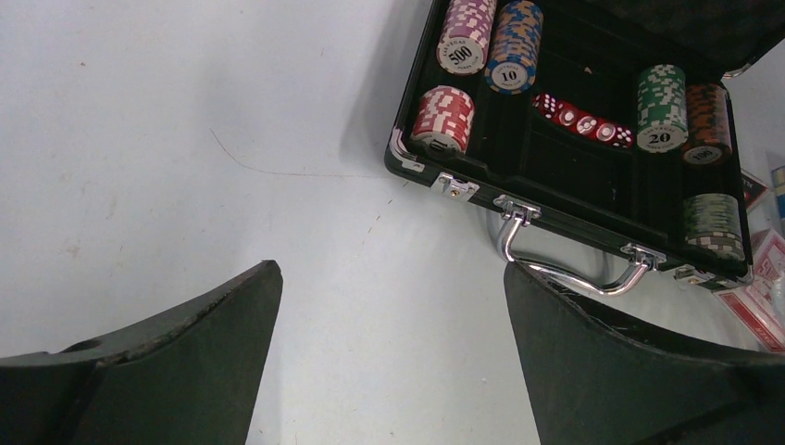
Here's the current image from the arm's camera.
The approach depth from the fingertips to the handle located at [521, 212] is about 0.10 m.
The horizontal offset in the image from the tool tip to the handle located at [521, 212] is 0.09 m right.
